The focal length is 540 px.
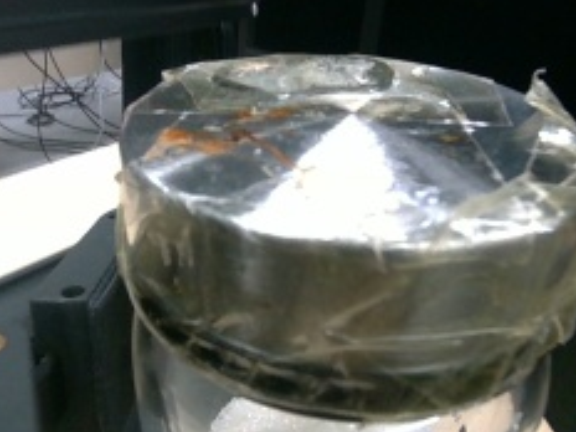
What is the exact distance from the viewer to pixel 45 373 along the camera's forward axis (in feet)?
0.229

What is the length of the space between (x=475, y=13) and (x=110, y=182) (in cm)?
63.8

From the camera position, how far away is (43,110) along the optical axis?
1999 mm

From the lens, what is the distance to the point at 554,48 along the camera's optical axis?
0.804m

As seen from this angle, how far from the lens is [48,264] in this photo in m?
0.387

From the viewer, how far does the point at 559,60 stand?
0.805 meters

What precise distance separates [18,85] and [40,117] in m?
0.403

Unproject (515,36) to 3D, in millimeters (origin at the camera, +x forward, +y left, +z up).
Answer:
(829, -351, 279)

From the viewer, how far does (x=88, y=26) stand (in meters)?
0.299

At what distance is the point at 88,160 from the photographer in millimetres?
577

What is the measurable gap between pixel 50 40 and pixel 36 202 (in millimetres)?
244

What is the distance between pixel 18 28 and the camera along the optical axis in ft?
0.896

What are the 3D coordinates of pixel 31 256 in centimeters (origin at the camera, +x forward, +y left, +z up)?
(41.9, 20.2, -3.2)

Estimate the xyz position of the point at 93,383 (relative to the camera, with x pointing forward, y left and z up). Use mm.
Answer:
(73, 27, -23)

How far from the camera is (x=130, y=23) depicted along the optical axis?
0.316 metres

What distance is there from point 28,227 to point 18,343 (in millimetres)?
428

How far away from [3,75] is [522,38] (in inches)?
55.65
